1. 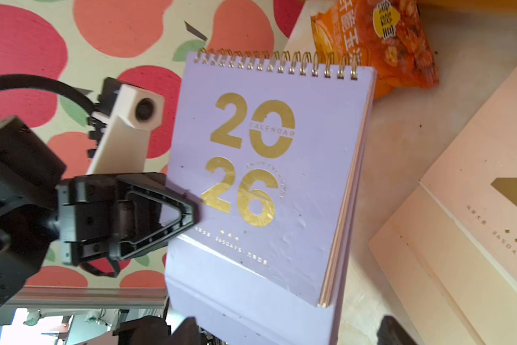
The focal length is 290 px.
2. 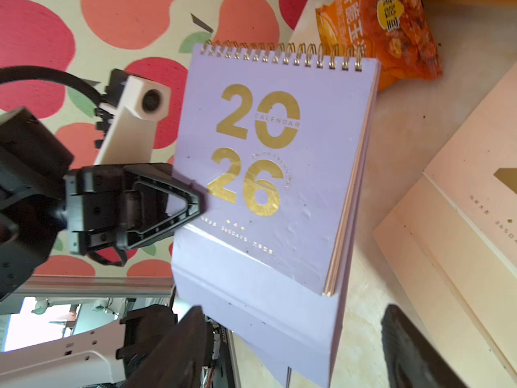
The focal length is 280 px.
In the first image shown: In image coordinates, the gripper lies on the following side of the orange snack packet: left.
